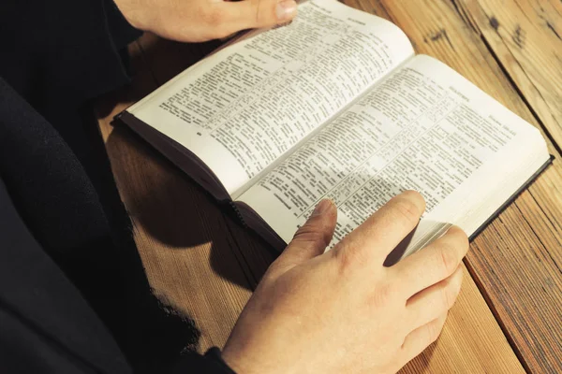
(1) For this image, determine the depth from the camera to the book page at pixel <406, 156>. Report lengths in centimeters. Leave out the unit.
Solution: 49.2
